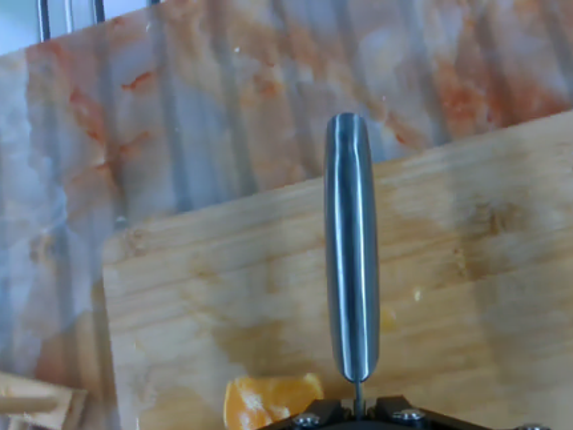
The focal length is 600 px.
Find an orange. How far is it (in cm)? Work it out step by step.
Location: (266, 400)
Edge pixels: (224, 412), (317, 377)
Apparent size = sqrt((317 - 224)**2 + (412 - 377)**2) = 99 px
Actual size ~ 4.8 cm
Depth = focal length * actual size / apparent size = 600 * 4.8 / 99 = 29.1 cm
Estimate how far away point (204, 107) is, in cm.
37.3
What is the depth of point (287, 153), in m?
0.358
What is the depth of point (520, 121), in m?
0.344
